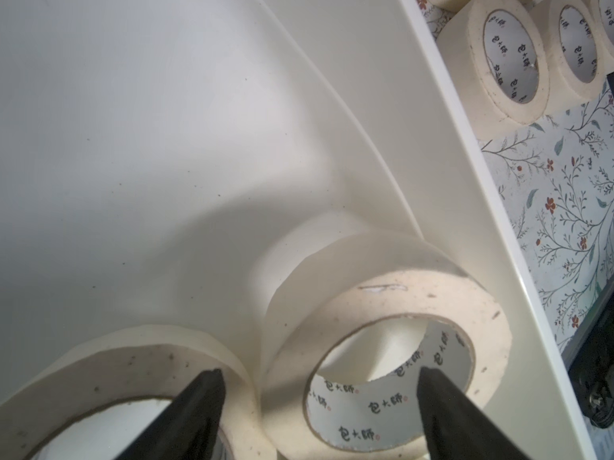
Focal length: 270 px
> What's the front-to-back distance from the tape roll at (x=385, y=307) to point (x=583, y=169), relative to the camera, in inches? Spell it out.
nine inches
> Tell me how far into the scene point (x=304, y=433) sits, measured from the camera. Answer in inches. Spell it out.
five inches
> What's the range from the camera to point (x=479, y=60), in inches? Spell it out.
nine inches
> Camera-to-point (x=543, y=172) range, in inches? Spell it out.
twelve inches
> I'm trying to tell which is farther from the camera, point (x=289, y=318) or point (x=120, y=204).
point (x=120, y=204)
